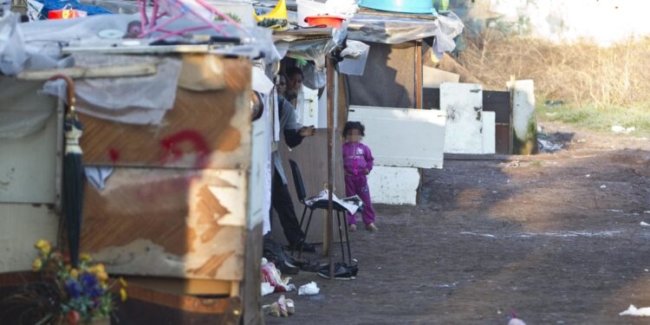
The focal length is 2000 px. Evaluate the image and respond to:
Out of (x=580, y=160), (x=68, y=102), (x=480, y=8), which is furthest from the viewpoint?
(x=480, y=8)

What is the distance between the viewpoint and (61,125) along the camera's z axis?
37.9ft

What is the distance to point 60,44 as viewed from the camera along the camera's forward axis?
11.9 metres

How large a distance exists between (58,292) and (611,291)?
7.37 meters

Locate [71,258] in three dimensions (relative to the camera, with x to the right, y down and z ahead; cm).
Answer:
(-147, 56, 1158)

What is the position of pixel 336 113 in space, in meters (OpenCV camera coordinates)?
(0.16, -0.67, 27.77)

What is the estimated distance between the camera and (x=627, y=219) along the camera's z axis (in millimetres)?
27266

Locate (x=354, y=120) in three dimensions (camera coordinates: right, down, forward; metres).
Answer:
(0.44, -0.64, 30.34)

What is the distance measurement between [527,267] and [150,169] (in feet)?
30.0

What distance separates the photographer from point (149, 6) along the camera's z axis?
18.0 m

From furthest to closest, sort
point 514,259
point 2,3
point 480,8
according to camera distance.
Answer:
1. point 480,8
2. point 514,259
3. point 2,3

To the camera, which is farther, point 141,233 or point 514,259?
point 514,259

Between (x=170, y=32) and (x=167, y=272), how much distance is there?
1499 millimetres

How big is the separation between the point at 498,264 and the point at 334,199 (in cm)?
205

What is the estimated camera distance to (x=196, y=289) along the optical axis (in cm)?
1188

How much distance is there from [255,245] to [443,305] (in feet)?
13.7

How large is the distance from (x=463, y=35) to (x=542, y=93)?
5673 millimetres

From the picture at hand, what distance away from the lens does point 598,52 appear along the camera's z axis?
64937 millimetres

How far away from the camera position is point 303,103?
82.6ft

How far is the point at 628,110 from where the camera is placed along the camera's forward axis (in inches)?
2149

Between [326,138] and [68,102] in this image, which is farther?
[326,138]

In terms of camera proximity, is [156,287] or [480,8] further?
[480,8]

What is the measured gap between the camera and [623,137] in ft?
157
